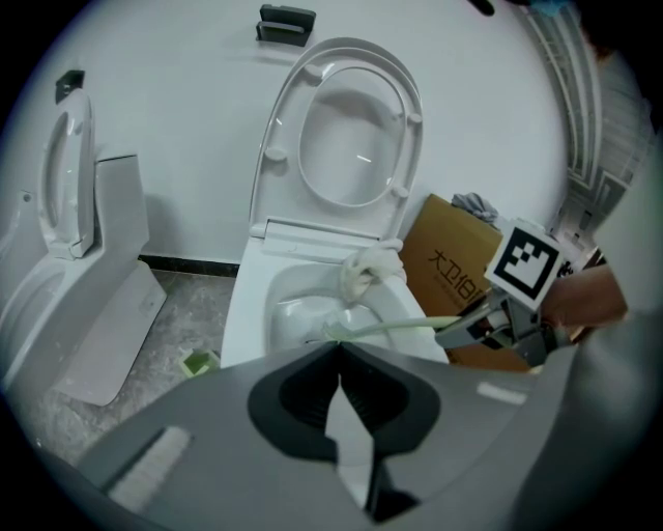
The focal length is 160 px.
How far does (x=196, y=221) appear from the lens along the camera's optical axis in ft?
1.703

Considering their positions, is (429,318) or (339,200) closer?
(429,318)

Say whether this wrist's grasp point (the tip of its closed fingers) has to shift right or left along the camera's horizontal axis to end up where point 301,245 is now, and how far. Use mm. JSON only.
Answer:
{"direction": "left", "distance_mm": 82}

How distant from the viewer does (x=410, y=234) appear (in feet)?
2.586

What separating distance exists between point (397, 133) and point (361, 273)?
35.9 centimetres

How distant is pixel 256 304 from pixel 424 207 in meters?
0.831

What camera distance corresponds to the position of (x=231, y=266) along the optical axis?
0.686 metres

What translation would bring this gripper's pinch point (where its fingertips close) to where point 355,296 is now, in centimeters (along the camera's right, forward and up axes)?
(3.6, 21.9, -1.4)

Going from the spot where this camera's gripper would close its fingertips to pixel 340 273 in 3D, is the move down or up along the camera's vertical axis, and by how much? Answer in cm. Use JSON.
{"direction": "up", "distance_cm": 3.3}

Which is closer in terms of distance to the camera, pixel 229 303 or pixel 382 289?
pixel 382 289

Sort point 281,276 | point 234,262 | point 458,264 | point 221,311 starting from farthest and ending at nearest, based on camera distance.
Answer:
1. point 234,262
2. point 221,311
3. point 458,264
4. point 281,276

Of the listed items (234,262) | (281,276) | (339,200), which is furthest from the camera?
(234,262)

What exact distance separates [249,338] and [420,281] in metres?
0.740

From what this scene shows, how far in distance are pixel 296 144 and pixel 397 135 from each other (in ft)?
0.820

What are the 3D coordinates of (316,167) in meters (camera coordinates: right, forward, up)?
(-0.044, 0.334, 0.230)

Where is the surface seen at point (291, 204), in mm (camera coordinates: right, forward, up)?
(-96, 325, 132)

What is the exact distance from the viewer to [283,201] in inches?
12.49

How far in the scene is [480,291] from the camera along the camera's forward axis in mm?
427

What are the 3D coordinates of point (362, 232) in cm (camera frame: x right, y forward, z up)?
(7.2, 41.0, 8.5)

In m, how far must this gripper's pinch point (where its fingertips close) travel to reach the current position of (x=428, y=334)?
0.229

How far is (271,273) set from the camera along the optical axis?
0.894 feet

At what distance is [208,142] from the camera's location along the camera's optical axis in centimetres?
37.0

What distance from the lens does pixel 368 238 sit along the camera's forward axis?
0.423 meters

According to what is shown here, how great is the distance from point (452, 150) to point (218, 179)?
3.425ft

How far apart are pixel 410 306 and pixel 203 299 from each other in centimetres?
80.3

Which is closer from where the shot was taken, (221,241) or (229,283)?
(221,241)

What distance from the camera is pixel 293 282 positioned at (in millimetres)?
332
